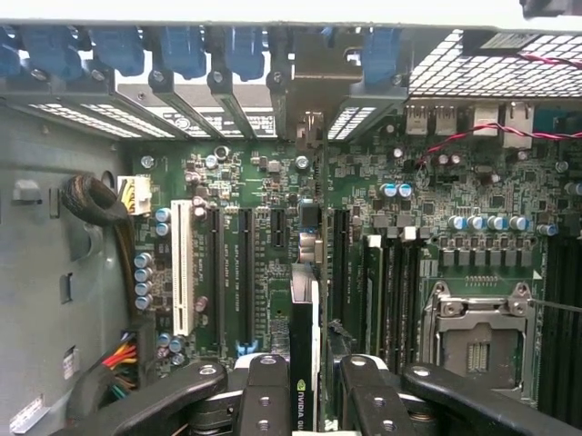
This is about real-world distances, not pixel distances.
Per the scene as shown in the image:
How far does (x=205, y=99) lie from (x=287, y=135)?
0.08 m

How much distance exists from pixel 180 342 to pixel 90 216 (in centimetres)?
10.6

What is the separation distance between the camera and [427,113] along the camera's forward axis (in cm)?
21.5

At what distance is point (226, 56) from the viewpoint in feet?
0.36

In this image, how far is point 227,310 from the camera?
0.24 meters

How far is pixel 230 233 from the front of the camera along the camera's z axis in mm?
235

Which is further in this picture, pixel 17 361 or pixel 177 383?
pixel 17 361

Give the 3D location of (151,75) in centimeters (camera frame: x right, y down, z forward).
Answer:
(-4.7, -5.0, 12.0)

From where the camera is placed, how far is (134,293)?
0.764 ft

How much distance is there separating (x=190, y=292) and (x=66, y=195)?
95 millimetres

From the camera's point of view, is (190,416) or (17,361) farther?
(17,361)

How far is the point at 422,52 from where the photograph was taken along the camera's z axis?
5.21 inches

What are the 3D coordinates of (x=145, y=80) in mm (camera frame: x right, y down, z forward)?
(-50, -49, 123)

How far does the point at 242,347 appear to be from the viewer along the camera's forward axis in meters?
0.23

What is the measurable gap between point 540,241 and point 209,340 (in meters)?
0.23

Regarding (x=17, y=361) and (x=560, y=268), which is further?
(x=560, y=268)

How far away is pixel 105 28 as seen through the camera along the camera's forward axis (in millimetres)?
106

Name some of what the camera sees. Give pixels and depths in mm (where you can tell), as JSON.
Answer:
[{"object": "gpu", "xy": [305, 341]}, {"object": "empty processor socket", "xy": [477, 341], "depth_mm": 239}, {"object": "green motherboard", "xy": [436, 182], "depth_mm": 231}]
